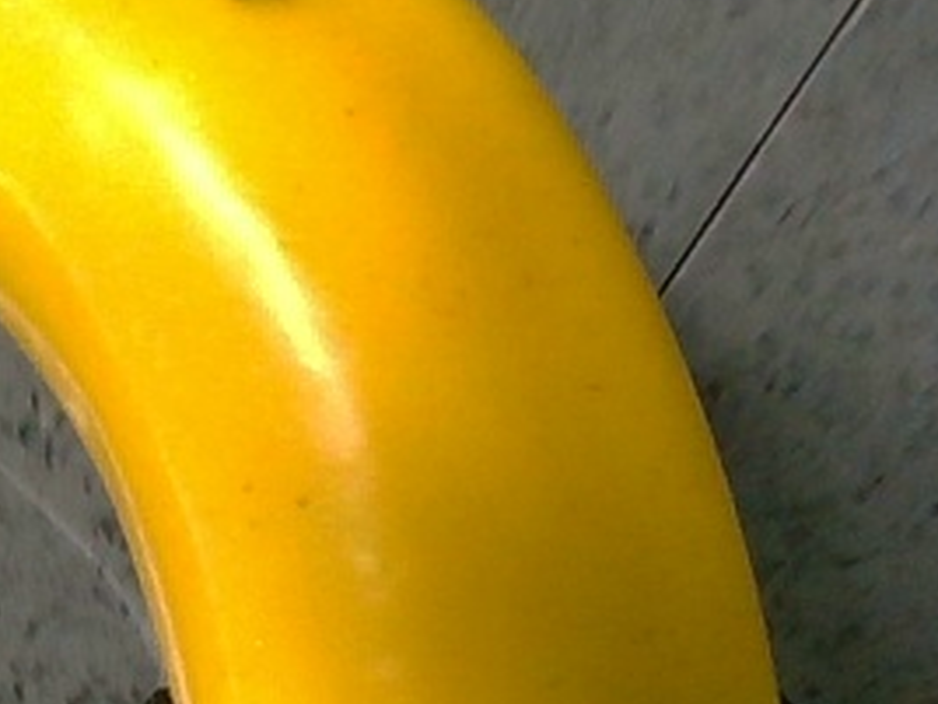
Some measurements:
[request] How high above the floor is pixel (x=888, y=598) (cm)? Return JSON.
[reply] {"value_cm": 0.0}
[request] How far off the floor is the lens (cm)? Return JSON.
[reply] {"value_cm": 15.0}
